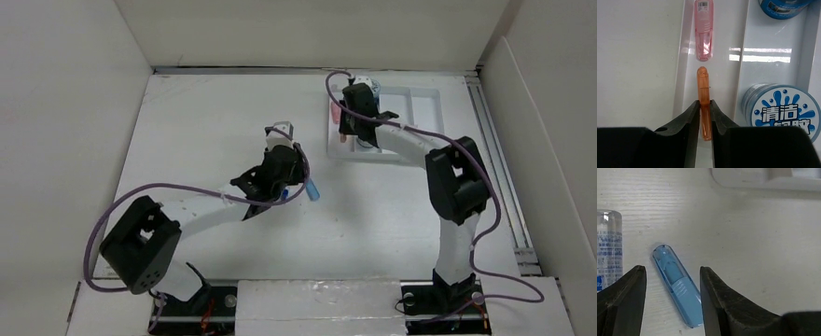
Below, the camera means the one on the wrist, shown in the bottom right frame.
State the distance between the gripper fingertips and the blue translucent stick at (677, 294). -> Roughly 90 millimeters.
